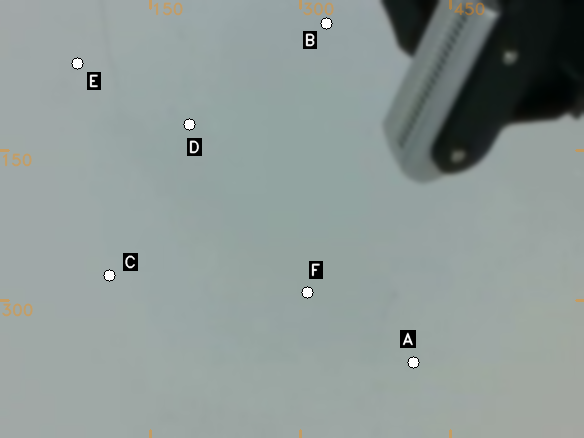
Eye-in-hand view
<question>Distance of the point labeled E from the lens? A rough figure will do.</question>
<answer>~46cm</answer>
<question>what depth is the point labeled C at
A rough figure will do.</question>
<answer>~45cm</answer>
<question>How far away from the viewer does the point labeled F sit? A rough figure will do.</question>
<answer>~49cm</answer>
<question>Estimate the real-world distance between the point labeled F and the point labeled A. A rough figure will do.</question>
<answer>~6cm</answer>
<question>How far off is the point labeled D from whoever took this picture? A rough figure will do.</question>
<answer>~48cm</answer>
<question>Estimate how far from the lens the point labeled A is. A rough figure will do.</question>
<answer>~51cm</answer>
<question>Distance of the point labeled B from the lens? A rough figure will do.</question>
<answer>~51cm</answer>
